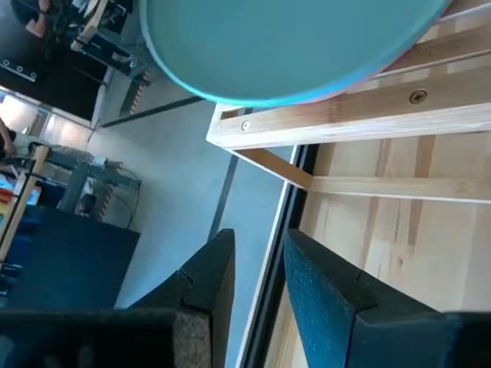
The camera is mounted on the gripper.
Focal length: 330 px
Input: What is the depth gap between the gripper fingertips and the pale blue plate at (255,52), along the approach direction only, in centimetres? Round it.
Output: The forward offset of the pale blue plate from the gripper's fingertips along the gripper's pointing direction is 11 centimeters.
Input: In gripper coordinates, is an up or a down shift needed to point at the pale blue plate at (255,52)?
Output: In the gripper's own frame, pointing straight at the pale blue plate at (255,52) requires the gripper to move up.
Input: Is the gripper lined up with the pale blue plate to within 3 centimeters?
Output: No.
